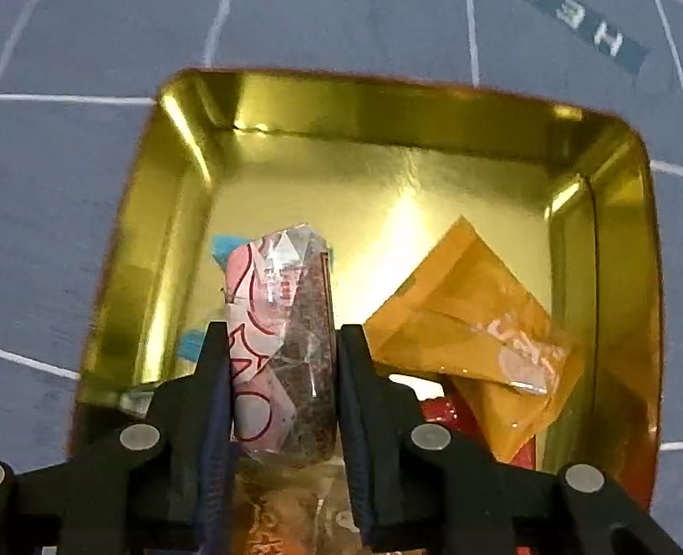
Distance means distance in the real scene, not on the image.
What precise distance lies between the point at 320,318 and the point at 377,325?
0.06 meters

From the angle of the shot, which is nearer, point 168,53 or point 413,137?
point 413,137

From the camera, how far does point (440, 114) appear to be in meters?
0.17

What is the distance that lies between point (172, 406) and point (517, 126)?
15.0 centimetres

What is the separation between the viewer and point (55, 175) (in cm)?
20.4

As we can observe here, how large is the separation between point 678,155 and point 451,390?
0.16 m

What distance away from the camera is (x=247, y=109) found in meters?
0.18

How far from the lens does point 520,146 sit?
190 mm

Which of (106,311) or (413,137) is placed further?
(413,137)

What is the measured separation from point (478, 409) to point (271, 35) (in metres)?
0.18

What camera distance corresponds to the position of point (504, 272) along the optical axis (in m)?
0.17

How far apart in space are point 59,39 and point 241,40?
103 mm

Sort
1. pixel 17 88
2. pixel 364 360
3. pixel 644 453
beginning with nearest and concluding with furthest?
pixel 364 360 < pixel 644 453 < pixel 17 88

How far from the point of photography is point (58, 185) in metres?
0.20

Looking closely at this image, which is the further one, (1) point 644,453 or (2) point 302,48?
(2) point 302,48

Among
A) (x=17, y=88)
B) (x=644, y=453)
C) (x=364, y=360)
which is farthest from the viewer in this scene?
(x=17, y=88)

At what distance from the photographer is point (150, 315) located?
182mm

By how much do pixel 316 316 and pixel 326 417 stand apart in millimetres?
22

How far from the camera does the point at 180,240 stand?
19.4 cm

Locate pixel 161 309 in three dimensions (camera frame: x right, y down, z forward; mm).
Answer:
(-67, 13, 187)

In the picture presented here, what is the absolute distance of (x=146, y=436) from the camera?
7.7 centimetres

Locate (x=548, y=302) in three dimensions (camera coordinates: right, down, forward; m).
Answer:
(0.082, 0.012, 0.192)

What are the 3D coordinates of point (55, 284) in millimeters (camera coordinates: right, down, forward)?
(-119, 6, 192)
